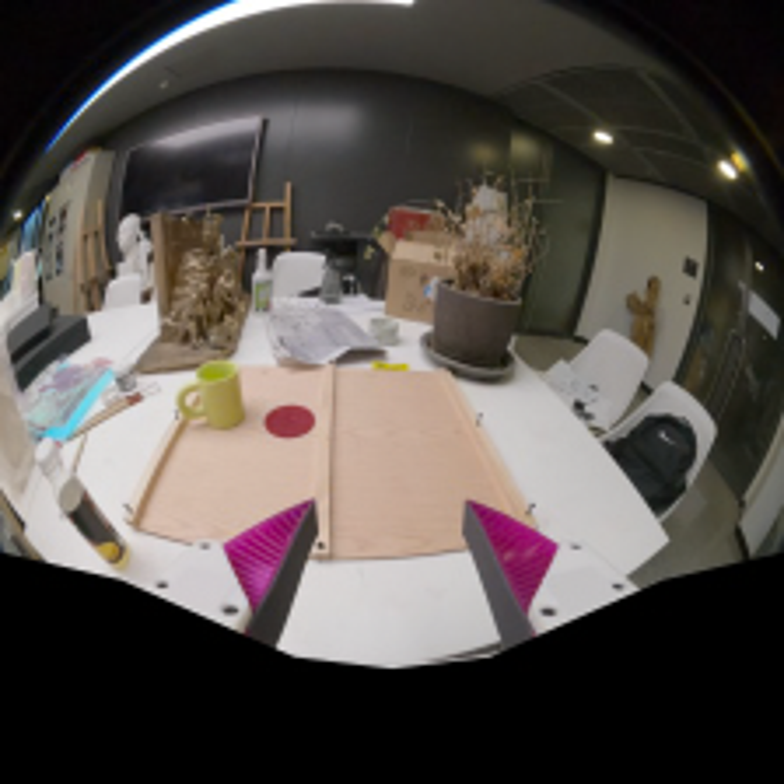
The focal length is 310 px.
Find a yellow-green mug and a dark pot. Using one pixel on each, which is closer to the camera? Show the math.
Yellow-green mug: at (215, 397), depth: about 43.1 cm
Dark pot: at (474, 330), depth: about 69.7 cm
Depths: 43.1 < 69.7
Answer: yellow-green mug
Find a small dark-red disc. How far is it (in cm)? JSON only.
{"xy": [292, 421], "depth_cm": 51.2}
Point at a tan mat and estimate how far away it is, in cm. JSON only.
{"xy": [334, 456], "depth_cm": 45.9}
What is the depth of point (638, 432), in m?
0.814
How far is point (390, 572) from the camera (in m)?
0.310
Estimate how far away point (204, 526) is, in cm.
30.5
